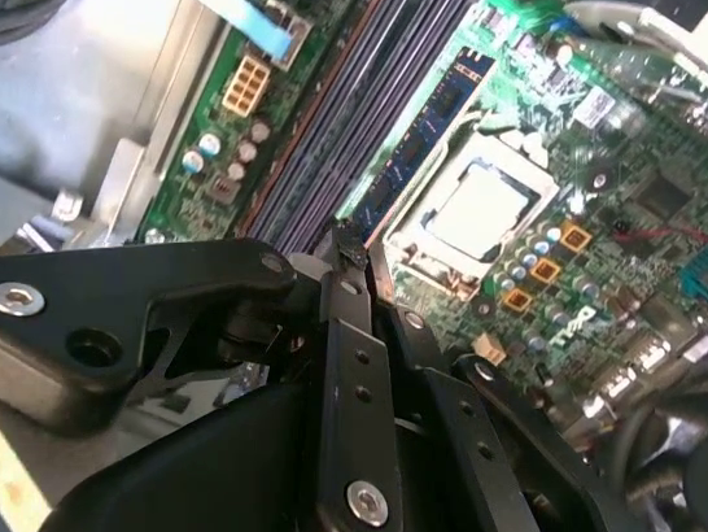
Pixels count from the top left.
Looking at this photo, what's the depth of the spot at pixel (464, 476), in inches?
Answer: It's roughly 3 inches from the lens.
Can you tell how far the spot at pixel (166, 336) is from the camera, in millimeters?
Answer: I'd estimate 90 millimeters.
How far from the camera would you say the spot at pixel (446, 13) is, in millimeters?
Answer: The depth is 179 millimeters.
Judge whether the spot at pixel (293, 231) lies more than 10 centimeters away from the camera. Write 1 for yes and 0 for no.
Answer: 1
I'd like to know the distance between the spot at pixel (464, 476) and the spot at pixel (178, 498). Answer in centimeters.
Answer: About 4 centimeters.
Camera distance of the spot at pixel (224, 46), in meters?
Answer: Around 0.18 meters.
